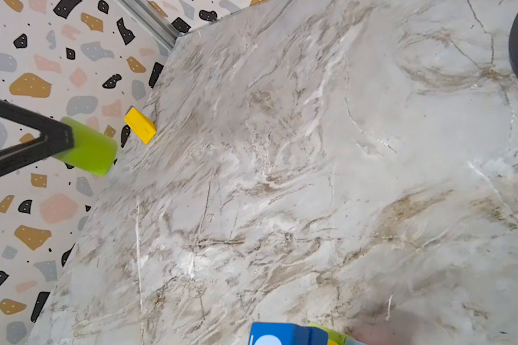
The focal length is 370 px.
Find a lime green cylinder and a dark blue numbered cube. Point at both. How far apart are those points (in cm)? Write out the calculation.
Lime green cylinder: at (95, 151), depth ≈ 27.0 cm
Dark blue numbered cube: at (279, 341), depth ≈ 18.0 cm
Gap in the image plane ≈ 17.5 cm
Depth gap = 27.0 − 18.0 = 9.0 cm
Distance = √(gap in the image plane² + depth gap²) = √(17.5² + 9.0²) = 19.7 cm
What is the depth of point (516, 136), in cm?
26.1
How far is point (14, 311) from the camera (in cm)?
67.0
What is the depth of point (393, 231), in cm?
28.9
